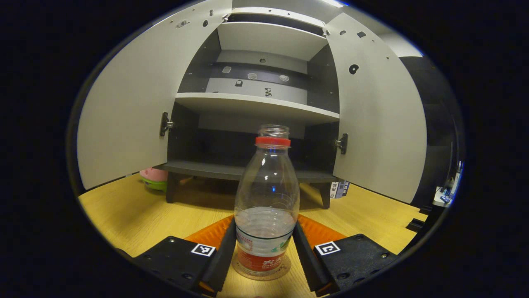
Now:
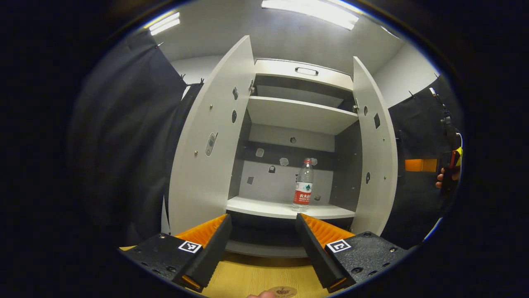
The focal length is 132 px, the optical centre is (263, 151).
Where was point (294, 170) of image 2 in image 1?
[263, 84]
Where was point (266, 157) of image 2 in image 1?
[233, 73]
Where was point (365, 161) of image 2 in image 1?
[338, 64]
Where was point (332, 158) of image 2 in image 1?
[304, 79]
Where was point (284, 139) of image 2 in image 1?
[253, 59]
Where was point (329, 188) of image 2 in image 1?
hidden
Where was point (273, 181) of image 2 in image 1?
hidden
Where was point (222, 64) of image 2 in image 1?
out of view
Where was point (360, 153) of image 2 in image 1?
[333, 62]
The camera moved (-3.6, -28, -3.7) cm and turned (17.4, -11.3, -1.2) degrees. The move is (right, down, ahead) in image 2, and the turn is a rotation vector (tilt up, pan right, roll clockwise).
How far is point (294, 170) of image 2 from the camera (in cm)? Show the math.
In image 1: (263, 84)
Lens distortion: too large to triangulate
Depth by eye: about 67.9 cm
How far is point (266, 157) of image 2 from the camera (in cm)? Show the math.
In image 1: (233, 73)
Lens distortion: too large to triangulate
Depth by eye: about 69.7 cm
